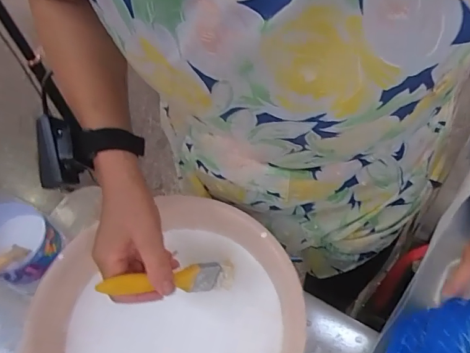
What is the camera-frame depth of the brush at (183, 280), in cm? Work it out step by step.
Opposite edges: (95, 287), (231, 272)
Real size across the line of sight: about 14.3 cm
Apparent size = sqrt((231 - 95)^2 + (287 - 272)^2) = 137 px
Focal length: about 410 px
Distance = focal length * real size / apparent size = 410 * 14.3 / 137 = 42.8 cm
